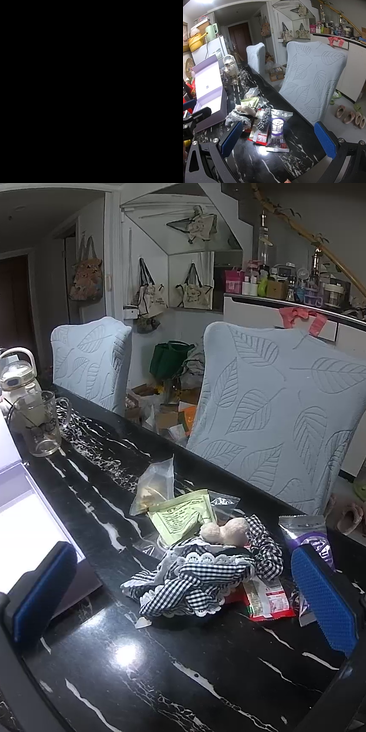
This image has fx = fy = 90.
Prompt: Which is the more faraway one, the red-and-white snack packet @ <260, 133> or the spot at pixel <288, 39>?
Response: The spot at pixel <288, 39>

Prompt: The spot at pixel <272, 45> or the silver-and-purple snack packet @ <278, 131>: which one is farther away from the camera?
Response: The spot at pixel <272, 45>

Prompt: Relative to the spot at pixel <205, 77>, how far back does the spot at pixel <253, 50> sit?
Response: Around 392 mm

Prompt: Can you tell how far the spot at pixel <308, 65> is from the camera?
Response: Around 502 mm

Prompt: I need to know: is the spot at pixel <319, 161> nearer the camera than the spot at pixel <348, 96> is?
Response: Yes

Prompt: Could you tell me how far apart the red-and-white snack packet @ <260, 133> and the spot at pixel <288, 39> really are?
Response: Around 2218 mm

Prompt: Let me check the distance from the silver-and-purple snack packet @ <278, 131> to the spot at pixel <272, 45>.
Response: Around 2303 mm

